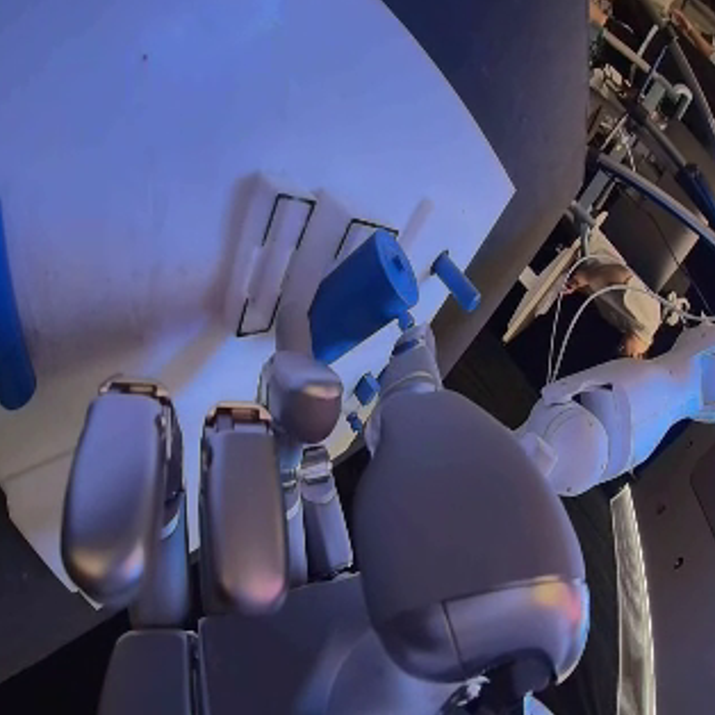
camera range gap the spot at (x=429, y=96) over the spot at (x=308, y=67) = 4 centimetres
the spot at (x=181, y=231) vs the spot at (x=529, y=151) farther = the spot at (x=529, y=151)
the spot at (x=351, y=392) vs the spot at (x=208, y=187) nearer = the spot at (x=208, y=187)
